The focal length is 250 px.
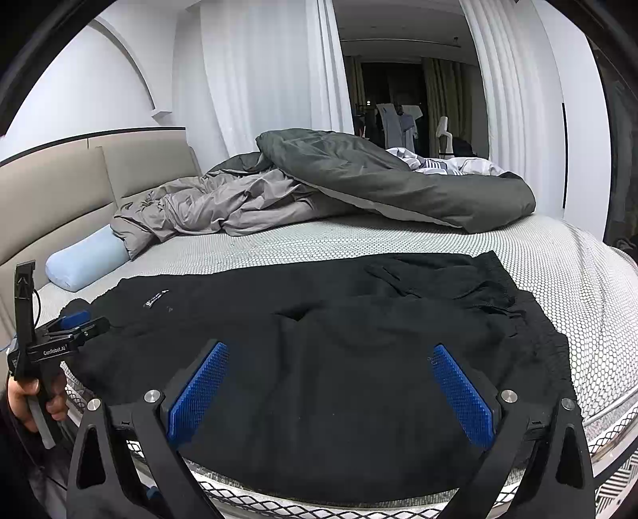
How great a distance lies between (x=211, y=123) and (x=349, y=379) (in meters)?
2.281

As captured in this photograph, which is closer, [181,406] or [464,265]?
[181,406]

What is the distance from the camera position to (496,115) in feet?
4.299

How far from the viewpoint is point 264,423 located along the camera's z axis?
0.164 meters

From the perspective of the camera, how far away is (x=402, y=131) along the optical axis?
3135mm

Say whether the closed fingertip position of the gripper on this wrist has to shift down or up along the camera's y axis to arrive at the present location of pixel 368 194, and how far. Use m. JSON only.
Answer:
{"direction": "up", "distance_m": 0.259}

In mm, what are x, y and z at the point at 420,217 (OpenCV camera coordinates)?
(259, -153, 634)

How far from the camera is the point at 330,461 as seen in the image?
0.132m

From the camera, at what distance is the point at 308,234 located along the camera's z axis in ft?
2.397

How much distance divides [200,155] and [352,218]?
1.836 meters

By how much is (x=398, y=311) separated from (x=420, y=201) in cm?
46.8

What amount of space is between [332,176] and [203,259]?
462 mm

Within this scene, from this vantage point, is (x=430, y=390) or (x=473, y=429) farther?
(x=430, y=390)

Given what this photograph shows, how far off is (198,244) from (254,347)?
2.311 ft

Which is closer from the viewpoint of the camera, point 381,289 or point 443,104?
point 381,289

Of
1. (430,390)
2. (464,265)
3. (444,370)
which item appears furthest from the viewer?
(464,265)

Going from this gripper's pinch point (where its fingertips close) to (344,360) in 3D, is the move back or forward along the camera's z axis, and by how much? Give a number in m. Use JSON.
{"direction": "forward", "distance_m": 0.073}

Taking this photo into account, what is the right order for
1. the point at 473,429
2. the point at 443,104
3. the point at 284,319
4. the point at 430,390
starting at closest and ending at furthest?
the point at 473,429 → the point at 430,390 → the point at 284,319 → the point at 443,104

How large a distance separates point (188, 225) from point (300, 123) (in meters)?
1.292

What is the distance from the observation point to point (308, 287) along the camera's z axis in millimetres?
414

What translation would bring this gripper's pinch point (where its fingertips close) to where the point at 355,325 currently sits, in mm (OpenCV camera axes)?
(26, 14, 101)

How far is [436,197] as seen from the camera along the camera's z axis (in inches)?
23.13

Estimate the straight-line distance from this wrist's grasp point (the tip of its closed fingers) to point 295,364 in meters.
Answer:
0.097

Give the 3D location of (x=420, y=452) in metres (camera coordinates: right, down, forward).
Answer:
(0.065, 0.124, 0.126)

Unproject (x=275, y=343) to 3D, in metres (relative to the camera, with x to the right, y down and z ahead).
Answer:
(-0.055, 0.075, 0.247)

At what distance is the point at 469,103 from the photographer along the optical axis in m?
2.836

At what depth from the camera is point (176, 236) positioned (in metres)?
0.951
